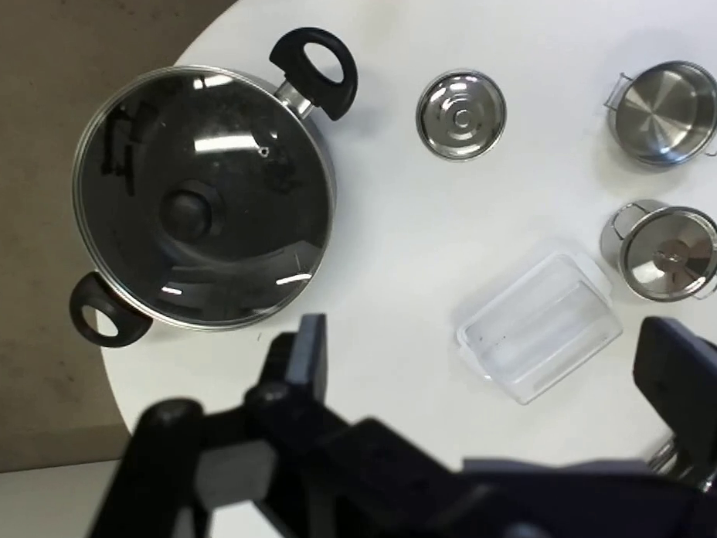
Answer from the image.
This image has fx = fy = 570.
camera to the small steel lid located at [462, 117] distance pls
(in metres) 0.581m.
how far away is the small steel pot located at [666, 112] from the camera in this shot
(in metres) 0.558m.
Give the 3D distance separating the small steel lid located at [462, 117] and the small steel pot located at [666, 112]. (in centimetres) 20.1cm.
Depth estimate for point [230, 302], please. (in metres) 0.578m.
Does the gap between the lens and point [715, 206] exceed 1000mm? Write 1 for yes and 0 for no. 0
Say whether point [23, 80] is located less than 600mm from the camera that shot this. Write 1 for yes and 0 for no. 0
